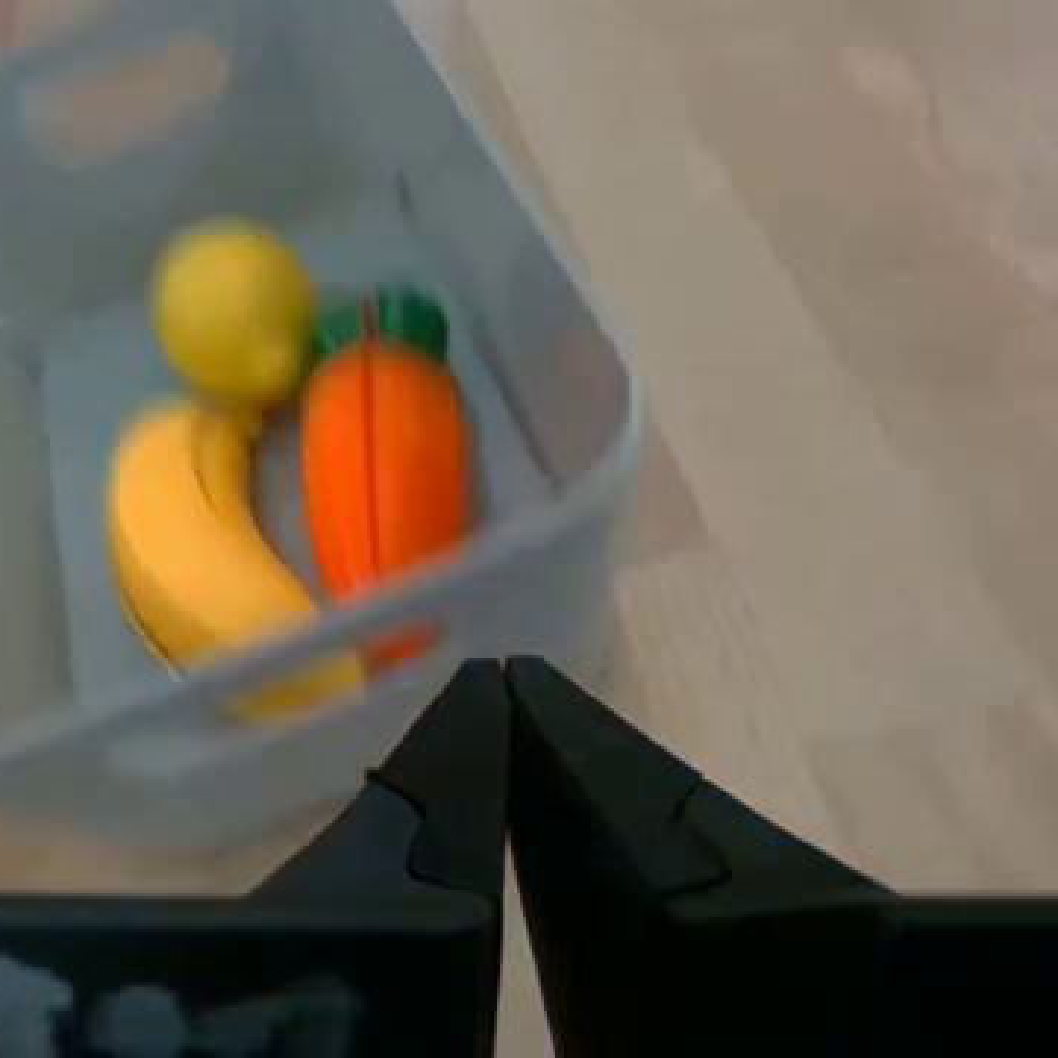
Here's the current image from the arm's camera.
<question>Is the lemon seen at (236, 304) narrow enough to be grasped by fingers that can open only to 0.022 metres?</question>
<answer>no</answer>
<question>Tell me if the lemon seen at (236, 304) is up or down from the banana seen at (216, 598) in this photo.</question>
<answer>up</answer>
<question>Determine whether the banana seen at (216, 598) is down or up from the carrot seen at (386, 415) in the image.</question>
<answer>down</answer>
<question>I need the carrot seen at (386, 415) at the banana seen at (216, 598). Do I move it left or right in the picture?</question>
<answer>left</answer>
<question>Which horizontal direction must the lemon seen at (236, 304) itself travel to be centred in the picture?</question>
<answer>right</answer>
